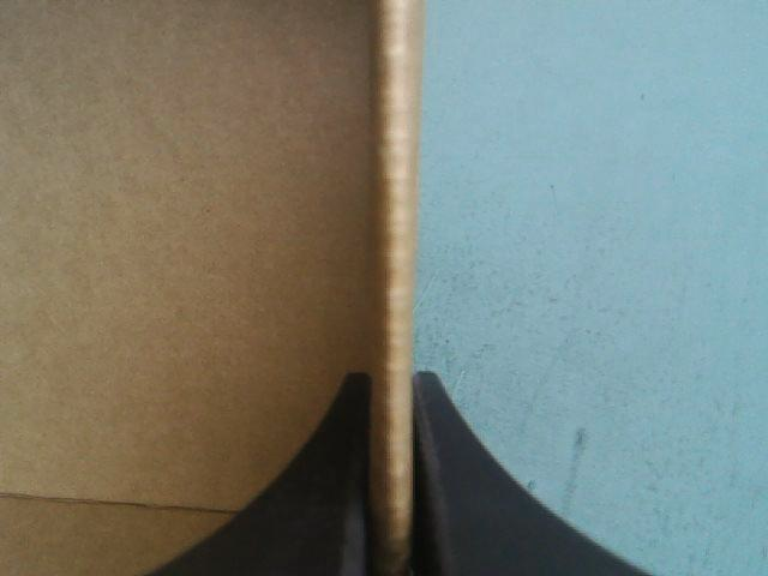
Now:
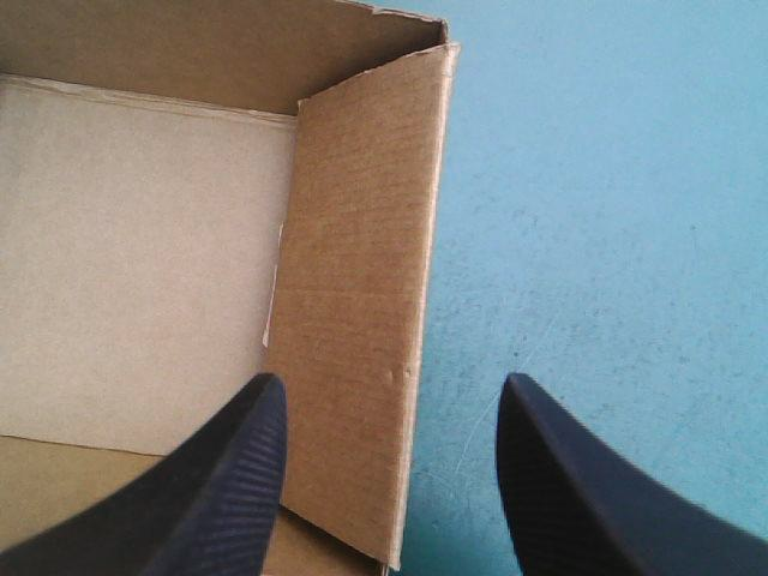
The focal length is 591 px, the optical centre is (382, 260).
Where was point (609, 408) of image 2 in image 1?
[489, 348]
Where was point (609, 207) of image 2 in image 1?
[477, 174]
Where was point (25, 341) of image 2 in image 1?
out of view
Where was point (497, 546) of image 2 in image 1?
hidden
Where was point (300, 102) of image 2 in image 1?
moved
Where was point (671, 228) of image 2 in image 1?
[533, 188]
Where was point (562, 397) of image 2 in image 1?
[447, 341]
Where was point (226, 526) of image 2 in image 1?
on the gripper
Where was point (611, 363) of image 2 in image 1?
[489, 307]
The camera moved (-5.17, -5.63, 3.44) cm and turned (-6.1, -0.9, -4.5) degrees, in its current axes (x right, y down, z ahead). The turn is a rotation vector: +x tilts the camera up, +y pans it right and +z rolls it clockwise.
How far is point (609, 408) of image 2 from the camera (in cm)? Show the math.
In image 1: (489, 348)
Lens distortion: small
With the camera's turn undone = (489, 348) rotated by (6.1, 0.9, 4.5) degrees = (493, 293)
Disparity in x = 493 - 609 = -116 px
Pixels from centre = 493 - 382 = 111 px
Depth = (focal length · move right - pixels from centre · move ahead) / disparity = (591 · (-5.17) - 111 · 3.44) / (-116) = (-3055.47 - 381.84) / (-116) = -3437.31 / (-116) = 29.6 cm
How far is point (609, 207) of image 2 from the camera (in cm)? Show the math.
In image 1: (477, 174)
Lens distortion: small
With the camera's turn undone = (477, 174) rotated by (6.1, 0.9, 4.5) degrees = (498, 117)
Disparity in x = 498 - 609 = -111 px
Pixels from centre = 498 - 382 = 116 px
Depth = (focal length · move right - pixels from centre · move ahead) / disparity = (591 · (-5.17) - 116 · 3.44) / (-111) = (-3055.47 - 399.04) / (-111) = -3454.51 / (-111) = 31.1 cm
